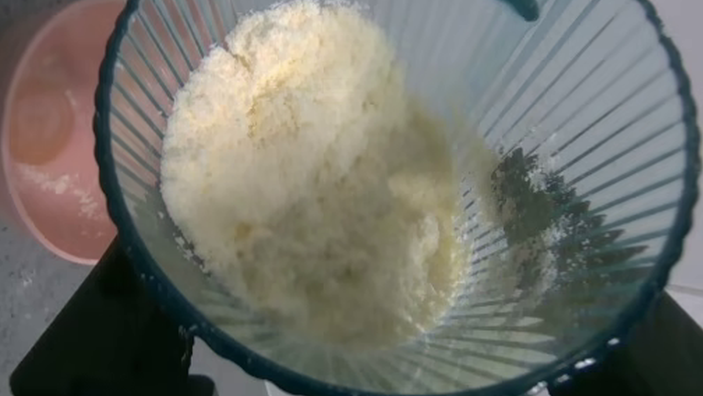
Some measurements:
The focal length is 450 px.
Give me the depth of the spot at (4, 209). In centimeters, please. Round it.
20
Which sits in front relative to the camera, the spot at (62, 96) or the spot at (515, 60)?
spot at (515, 60)
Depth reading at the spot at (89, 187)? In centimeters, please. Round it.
29
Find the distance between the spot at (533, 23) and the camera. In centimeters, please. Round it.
10
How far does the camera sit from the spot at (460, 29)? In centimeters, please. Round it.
11
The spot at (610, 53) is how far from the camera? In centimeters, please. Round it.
9
